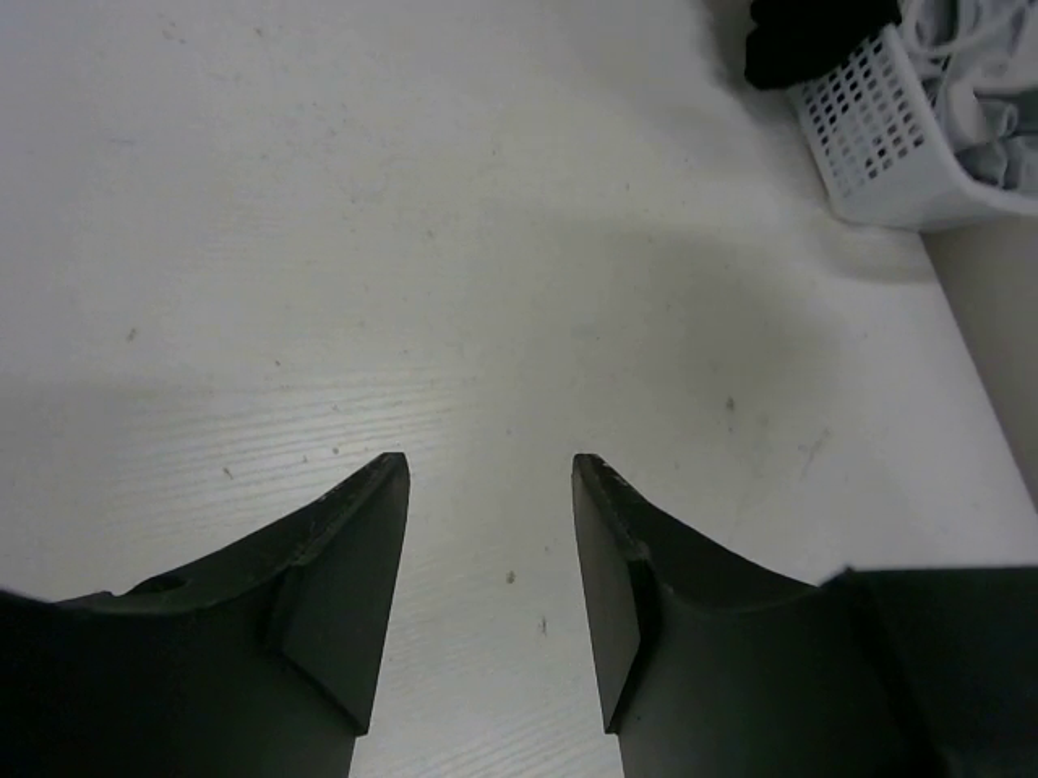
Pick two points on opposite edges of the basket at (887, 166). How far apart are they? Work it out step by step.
Real size ≈ 10.4 cm
Edge pixels: (839, 214), (941, 129)
Size in pixels = √((941 - 839)² + (214 - 129)²) = 133 px
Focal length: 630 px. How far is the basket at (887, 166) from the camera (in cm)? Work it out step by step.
Distance from the camera = focal length · real size / size in pixels = 630 · 10.4 / 133 = 49.3 cm
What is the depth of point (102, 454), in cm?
22.5
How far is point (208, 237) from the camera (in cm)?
26.8
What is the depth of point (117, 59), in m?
0.271
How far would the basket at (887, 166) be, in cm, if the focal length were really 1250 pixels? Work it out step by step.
Distance from the camera = focal length · real size / size in pixels = 1250 · 10.4 / 133 = 97.7 cm
